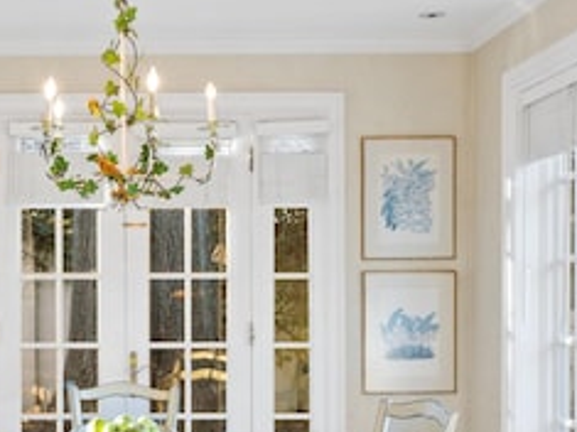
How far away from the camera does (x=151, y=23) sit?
521cm

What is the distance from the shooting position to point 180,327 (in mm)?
5514

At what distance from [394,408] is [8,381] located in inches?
80.4

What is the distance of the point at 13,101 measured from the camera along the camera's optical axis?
5415 millimetres

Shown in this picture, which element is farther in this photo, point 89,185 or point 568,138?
point 568,138

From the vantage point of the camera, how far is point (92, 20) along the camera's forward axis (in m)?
5.14

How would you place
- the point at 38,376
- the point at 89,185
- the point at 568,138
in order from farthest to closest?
the point at 38,376, the point at 568,138, the point at 89,185

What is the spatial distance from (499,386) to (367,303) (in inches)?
30.3

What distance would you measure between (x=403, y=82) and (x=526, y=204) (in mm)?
988

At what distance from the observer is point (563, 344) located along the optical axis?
15.7ft

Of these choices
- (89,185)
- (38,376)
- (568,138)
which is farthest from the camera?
(38,376)

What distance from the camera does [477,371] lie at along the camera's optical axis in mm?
5576

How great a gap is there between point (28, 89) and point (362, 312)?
2.00 metres

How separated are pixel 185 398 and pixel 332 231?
1109 millimetres

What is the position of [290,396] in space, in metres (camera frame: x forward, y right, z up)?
(5.55, 0.01, -0.90)

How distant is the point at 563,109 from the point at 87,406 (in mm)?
2553

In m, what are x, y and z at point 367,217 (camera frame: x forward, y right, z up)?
(5.62, 0.38, -0.01)

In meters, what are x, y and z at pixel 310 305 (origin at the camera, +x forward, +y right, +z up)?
(5.59, 0.10, -0.45)

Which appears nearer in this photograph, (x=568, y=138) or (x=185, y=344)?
(x=568, y=138)

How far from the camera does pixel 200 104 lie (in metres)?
5.53

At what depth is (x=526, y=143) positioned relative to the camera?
4996 mm

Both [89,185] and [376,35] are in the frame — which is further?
[376,35]

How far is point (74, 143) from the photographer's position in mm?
5379
